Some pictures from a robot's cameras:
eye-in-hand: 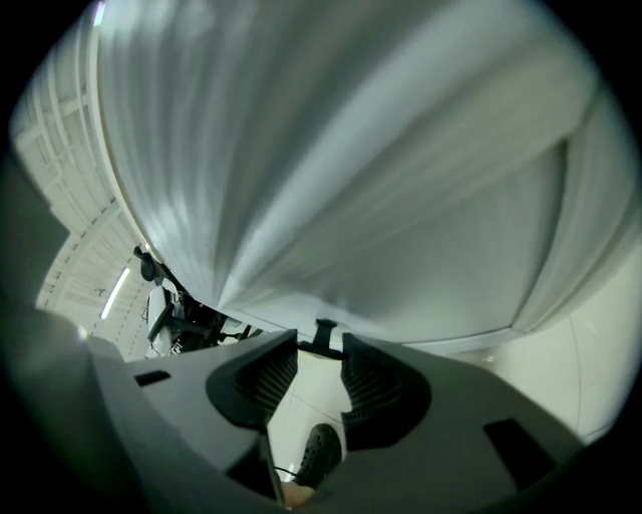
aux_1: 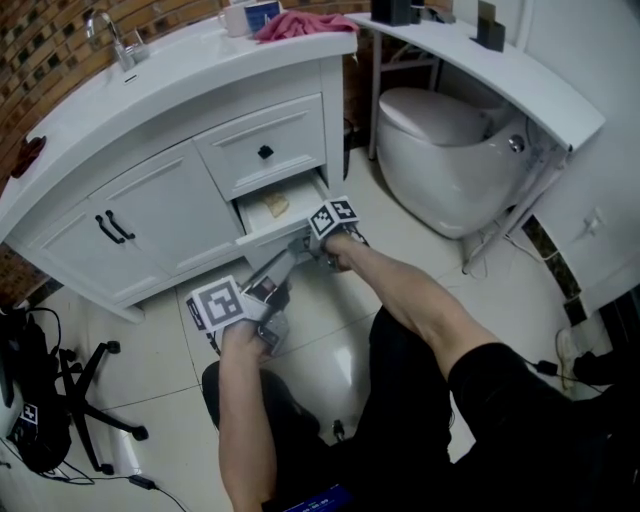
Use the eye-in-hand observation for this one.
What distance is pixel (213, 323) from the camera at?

~0.81 m

